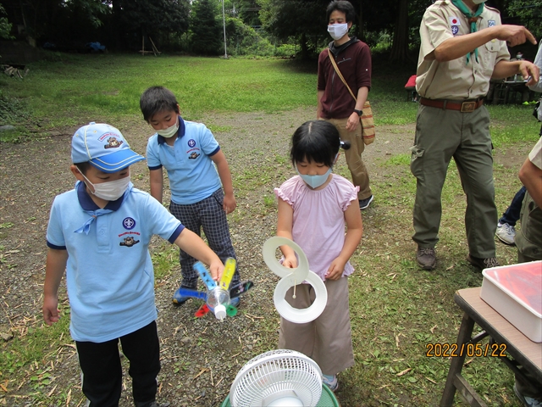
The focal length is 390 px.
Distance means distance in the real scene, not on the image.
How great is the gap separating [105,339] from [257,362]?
793mm

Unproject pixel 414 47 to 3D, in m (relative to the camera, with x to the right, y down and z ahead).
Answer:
(7.73, -8.37, 20.94)

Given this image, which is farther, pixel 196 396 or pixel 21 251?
pixel 21 251

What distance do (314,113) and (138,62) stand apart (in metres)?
18.2

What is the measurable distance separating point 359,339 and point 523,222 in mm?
1209

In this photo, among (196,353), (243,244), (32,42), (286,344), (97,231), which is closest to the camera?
(97,231)

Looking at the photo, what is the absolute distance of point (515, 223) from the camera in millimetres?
3773

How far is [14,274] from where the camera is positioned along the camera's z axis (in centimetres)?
341

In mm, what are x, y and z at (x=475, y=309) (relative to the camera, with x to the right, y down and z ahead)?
(804, 414, 1527)

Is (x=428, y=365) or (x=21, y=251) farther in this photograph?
(x=21, y=251)

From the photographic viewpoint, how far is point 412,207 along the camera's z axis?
4.39 m

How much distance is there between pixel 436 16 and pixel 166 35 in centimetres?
3590

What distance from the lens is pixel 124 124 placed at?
8.89 meters

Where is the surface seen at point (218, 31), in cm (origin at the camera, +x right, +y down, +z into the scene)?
(-469, -1544, 3500)

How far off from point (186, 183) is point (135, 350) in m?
1.12

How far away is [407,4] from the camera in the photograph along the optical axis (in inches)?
699

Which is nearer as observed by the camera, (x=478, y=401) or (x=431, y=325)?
(x=478, y=401)

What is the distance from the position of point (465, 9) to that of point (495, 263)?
1.90m

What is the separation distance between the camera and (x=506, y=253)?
3479 mm

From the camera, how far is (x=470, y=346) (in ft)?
7.29

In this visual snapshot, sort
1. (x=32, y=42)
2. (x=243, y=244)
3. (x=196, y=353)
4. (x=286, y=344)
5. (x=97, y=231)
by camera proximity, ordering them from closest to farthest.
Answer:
(x=97, y=231) < (x=286, y=344) < (x=196, y=353) < (x=243, y=244) < (x=32, y=42)

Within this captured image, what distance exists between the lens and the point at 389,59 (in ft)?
62.7

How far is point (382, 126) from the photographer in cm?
877
